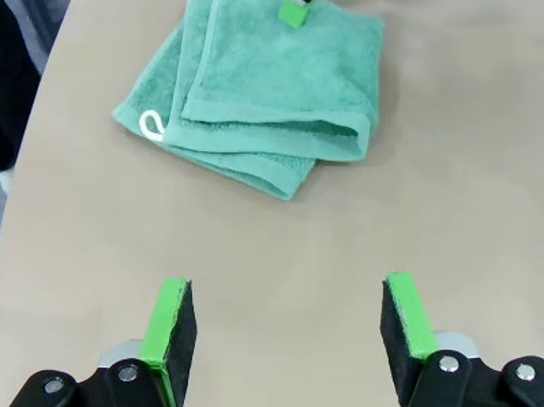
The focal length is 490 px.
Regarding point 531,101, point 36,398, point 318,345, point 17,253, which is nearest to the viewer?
point 36,398

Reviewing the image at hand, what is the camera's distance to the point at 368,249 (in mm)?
377

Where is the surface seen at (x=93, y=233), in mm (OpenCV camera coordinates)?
(-146, 26, 389)

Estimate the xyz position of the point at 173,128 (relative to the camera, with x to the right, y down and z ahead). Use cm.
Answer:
(-7.9, -6.0, 39.0)

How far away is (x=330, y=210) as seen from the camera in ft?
1.273

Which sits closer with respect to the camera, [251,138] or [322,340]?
[322,340]

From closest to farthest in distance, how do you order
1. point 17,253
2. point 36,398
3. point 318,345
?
point 36,398, point 318,345, point 17,253

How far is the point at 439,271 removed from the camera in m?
0.368

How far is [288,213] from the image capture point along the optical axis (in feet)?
1.277

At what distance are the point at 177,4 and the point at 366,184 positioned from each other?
26.2 centimetres

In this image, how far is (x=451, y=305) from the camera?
35.9 centimetres

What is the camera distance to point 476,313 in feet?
1.166

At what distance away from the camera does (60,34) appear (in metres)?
0.463

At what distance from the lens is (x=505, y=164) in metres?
0.395

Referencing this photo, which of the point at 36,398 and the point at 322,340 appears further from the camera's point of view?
the point at 322,340

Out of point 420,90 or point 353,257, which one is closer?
point 353,257

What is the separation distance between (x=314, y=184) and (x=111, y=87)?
0.209m

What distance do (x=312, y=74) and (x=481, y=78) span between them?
16.4cm

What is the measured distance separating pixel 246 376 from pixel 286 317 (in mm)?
53

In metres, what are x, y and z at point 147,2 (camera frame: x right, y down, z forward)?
(-0.129, -0.206, 0.470)

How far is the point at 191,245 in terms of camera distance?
383 mm

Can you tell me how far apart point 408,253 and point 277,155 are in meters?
0.129

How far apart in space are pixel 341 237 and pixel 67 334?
23.0 centimetres
